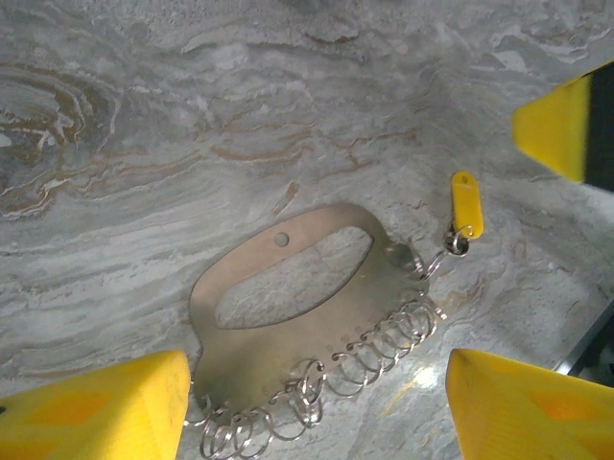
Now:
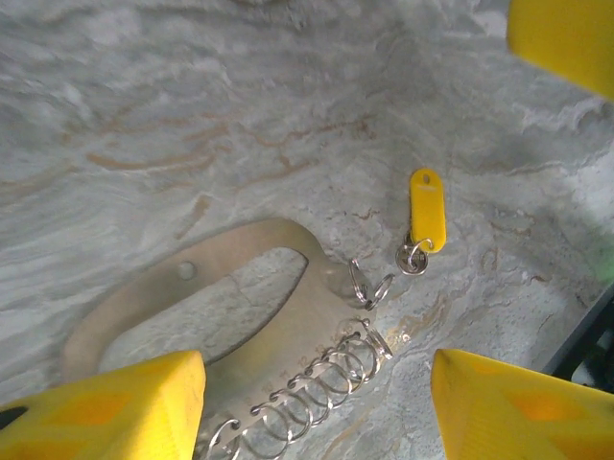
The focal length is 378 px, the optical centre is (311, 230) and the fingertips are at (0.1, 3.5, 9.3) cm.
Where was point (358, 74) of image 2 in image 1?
[407, 96]
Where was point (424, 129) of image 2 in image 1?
[460, 141]
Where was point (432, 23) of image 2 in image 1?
[462, 59]
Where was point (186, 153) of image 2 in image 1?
[281, 150]
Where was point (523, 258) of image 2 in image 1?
[548, 250]
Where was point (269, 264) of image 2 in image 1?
[343, 239]
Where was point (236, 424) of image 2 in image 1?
[321, 366]
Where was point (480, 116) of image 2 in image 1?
[504, 132]
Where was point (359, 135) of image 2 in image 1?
[409, 143]
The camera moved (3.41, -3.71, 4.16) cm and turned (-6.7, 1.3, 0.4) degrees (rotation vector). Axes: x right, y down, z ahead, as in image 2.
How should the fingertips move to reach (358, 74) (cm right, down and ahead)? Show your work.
Same point in image 1: (407, 96)
Lens distortion: small
Corrected for the turn = (407, 96) rotated by (6.7, -1.3, -0.4) degrees = (401, 44)
Parallax in x = 401 - 358 = 43 px
Pixels from centre = 401 - 311 = 90 px
Depth = (focal length * move right - pixels from centre * move ahead) / parallax = (378 * 3.41 - 90 * 4.16) / 43 = (1288.98 - 374.4) / 43 = 914.58 / 43 = 21.3 cm
Right of the camera = (x - centre x) * depth / focal length = (358 - 311) * 21.3 / 378 = 2.6 cm
Down from the camera = (y - centre y) * depth / focal length = (74 - 230) * 21.3 / 378 = -8.8 cm
From the fingertips = (right, down, depth) - fingertips = (2.6, -8.8, 21.3) - (0.1, 3.5, 9.3) = (2.5, -12.3, 12.0) cm
Between the fingers? no
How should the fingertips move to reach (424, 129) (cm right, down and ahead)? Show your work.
Same point in image 1: (460, 141)
Lens distortion: small
Corrected for the turn = (460, 141) rotated by (6.7, -1.3, -0.4) degrees = (454, 93)
Parallax in y = 93 - 129 = -36 px
Pixels from centre = 93 - 230 = -137 px
Depth = (focal length * move down - pixels from centre * move ahead) / parallax = (378 * (-3.71) - (-137) * 4.16) / (-36) = (-1402.38 - (-569.92)) / (-36) = -832.46 / (-36) = 23.1 cm
Right of the camera = (x - centre x) * depth / focal length = (424 - 311) * 23.1 / 378 = 6.9 cm
Down from the camera = (y - centre y) * depth / focal length = (129 - 230) * 23.1 / 378 = -6.2 cm
From the fingertips = (right, down, depth) - fingertips = (6.9, -6.2, 23.1) - (0.1, 3.5, 9.3) = (6.8, -9.7, 13.8) cm
Between the fingers? no
